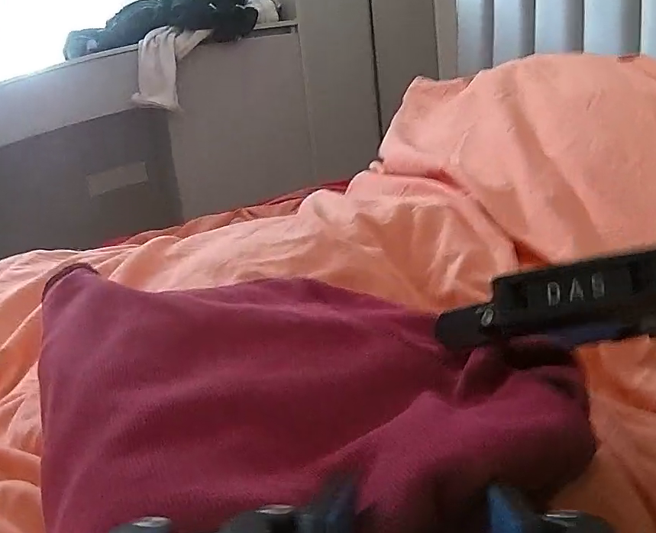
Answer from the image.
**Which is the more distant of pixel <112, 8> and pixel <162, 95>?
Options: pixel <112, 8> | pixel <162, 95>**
pixel <112, 8>

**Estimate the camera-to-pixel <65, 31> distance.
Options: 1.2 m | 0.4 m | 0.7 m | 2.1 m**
2.1 m

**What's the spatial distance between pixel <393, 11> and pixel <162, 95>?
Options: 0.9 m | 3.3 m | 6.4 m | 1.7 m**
0.9 m

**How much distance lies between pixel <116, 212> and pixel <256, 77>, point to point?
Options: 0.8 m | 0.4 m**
0.8 m

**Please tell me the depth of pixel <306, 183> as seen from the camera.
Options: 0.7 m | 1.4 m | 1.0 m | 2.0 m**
2.0 m

